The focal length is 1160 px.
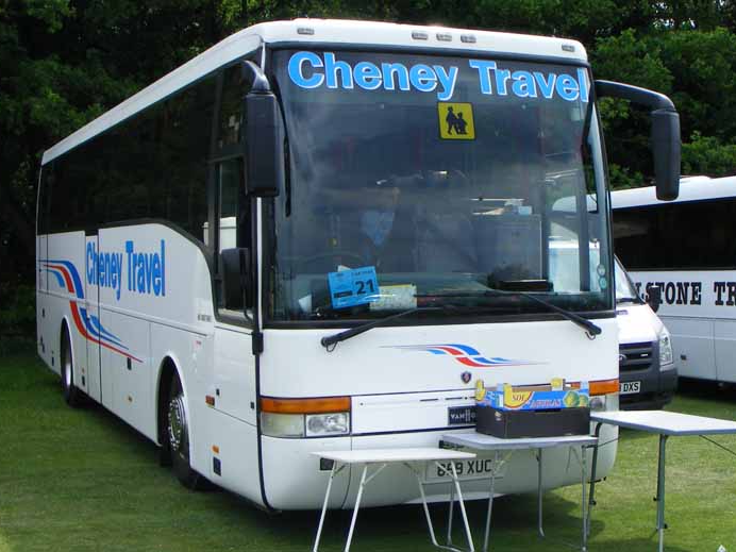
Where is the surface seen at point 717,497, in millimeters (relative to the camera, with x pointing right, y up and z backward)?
(2713, -1718, -9021)

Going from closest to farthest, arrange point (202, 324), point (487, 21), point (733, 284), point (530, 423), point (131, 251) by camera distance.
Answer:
point (530, 423), point (202, 324), point (131, 251), point (733, 284), point (487, 21)

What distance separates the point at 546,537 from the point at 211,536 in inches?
89.8

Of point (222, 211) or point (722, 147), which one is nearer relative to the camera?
point (222, 211)

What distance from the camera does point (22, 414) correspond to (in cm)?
1427

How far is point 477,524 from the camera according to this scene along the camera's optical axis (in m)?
8.22

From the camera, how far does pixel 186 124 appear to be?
365 inches

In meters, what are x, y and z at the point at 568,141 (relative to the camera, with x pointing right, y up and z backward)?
(1.34, 0.90, -7.79)

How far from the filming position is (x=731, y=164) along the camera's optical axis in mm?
25014

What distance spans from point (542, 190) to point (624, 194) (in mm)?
9906

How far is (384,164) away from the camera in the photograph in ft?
23.9

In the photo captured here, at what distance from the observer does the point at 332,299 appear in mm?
7078

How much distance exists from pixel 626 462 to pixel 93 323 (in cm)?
607

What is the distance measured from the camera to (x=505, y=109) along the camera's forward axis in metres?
7.62

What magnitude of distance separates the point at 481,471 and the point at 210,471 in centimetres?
211

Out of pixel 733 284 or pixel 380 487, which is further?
pixel 733 284

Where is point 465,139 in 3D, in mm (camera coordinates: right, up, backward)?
(628, 878, -7489)

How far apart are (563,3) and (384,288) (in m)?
19.2

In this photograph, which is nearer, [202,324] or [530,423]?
[530,423]

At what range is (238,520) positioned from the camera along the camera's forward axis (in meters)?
8.43

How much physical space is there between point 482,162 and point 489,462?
1934 millimetres

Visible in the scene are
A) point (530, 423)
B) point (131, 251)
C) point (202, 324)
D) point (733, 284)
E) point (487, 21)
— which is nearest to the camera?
point (530, 423)

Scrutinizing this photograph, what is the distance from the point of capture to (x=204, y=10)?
23.7 meters
